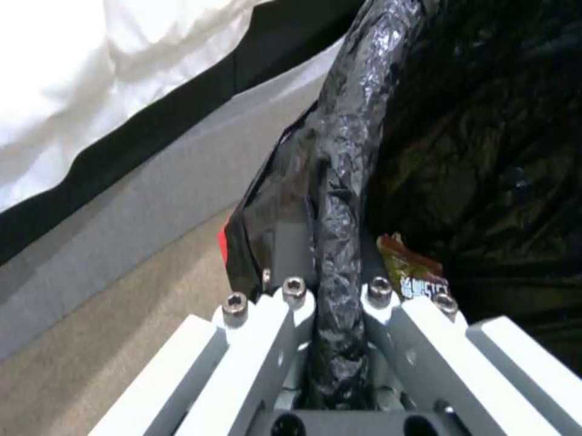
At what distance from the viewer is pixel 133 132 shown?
15.68 inches

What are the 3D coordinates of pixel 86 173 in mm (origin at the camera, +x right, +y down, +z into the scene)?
(-253, -41, 363)

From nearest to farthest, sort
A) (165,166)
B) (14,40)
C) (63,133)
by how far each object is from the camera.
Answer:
(14,40), (63,133), (165,166)

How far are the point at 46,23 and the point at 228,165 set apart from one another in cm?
38.0

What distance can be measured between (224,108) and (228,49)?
0.460 ft

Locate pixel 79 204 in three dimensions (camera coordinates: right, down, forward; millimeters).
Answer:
(-274, -12, 379)

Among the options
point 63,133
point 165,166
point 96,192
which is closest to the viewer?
point 63,133

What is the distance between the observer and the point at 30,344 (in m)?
0.461

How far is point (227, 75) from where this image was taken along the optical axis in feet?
1.741

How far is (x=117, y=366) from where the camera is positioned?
0.467 meters

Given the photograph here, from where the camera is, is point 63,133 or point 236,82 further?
point 236,82

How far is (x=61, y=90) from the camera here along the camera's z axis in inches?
10.20

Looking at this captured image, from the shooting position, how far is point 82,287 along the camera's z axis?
484 millimetres

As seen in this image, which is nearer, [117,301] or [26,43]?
[26,43]

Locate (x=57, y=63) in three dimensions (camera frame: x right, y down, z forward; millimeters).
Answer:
(-198, -98, 248)

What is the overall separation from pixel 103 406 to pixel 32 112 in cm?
34.0

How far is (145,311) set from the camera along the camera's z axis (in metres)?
0.520

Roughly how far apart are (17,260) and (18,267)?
0.012 m

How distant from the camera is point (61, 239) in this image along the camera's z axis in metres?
0.413

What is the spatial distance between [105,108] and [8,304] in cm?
27.4

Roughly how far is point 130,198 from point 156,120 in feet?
0.371

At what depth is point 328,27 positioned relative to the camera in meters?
0.719

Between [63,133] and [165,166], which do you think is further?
[165,166]
